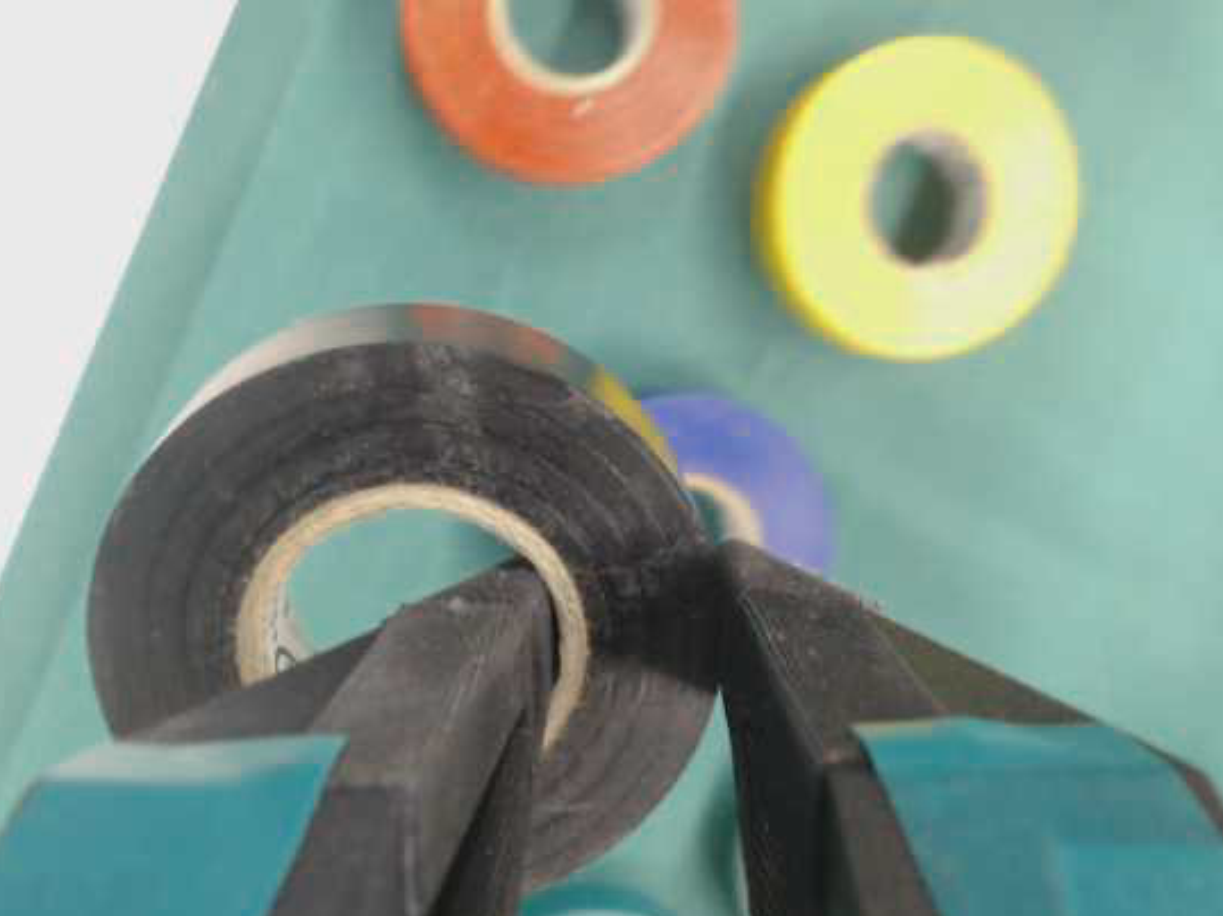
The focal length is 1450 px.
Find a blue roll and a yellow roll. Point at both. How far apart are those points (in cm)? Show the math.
Blue roll: pixel (739, 460), depth ≈ 34.7 cm
Yellow roll: pixel (951, 101), depth ≈ 34.5 cm
Offset across the image ≈ 9.9 cm
Depth offset = 34.7 − 34.5 = 0.2 cm
Total distance = √(offset across the image² + depth offset²) = √(9.9² + 0.2²) = 9.9 cm
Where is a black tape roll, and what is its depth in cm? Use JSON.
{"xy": [455, 410], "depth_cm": 12.5}
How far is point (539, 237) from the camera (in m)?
0.35
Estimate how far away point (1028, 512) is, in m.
0.39
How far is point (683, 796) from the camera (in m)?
0.38
